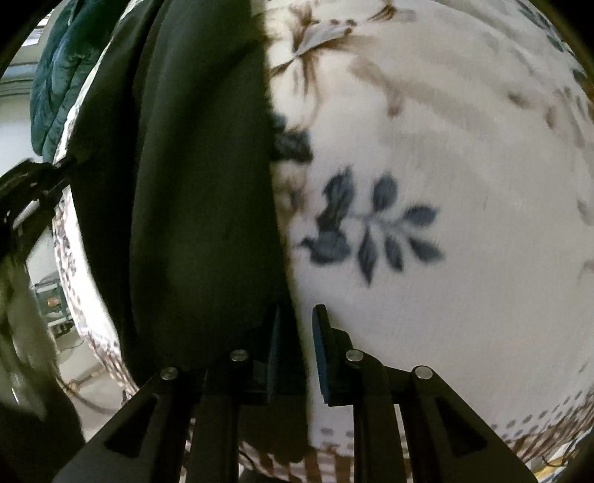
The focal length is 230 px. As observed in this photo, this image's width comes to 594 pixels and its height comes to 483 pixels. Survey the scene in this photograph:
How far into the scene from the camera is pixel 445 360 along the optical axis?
9.9 cm

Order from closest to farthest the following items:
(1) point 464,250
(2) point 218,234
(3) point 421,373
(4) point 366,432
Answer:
(4) point 366,432 → (3) point 421,373 → (1) point 464,250 → (2) point 218,234

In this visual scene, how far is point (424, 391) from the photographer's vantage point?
5.5 centimetres

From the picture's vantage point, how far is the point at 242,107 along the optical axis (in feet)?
0.39

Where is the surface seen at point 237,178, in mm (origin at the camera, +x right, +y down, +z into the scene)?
(-36, -43, 125)

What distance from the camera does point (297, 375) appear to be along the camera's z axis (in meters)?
0.13

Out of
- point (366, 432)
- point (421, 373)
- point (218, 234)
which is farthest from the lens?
point (218, 234)

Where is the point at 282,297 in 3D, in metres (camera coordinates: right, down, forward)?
(-0.009, 0.026, 0.130)

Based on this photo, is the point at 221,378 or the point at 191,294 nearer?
the point at 221,378

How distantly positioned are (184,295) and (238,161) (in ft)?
0.30

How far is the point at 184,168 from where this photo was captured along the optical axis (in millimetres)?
127

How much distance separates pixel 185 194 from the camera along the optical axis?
12.9 cm

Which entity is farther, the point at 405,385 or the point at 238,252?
the point at 238,252

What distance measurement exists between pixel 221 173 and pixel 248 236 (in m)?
0.04

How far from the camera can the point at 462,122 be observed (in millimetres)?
77

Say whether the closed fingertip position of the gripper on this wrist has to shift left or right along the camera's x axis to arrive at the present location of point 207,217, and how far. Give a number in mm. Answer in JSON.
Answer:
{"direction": "left", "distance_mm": 55}

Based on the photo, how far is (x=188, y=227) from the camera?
5.15 inches

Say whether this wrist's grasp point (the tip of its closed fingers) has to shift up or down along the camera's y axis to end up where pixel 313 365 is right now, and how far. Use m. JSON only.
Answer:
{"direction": "down", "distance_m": 0.033}

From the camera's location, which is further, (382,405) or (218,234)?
(218,234)

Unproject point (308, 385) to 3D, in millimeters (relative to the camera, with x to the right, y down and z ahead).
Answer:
(6, 85, 131)

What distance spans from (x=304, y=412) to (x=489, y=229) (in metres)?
0.16

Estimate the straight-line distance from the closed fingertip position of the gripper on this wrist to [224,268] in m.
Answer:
0.05

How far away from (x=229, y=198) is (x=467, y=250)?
130 millimetres

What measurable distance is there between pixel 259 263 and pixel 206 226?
0.04m

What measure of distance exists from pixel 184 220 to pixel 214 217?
0.90 inches

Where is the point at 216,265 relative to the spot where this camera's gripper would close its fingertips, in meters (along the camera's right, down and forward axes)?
(-0.050, -0.029, 0.001)

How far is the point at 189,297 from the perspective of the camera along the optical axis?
0.443ft
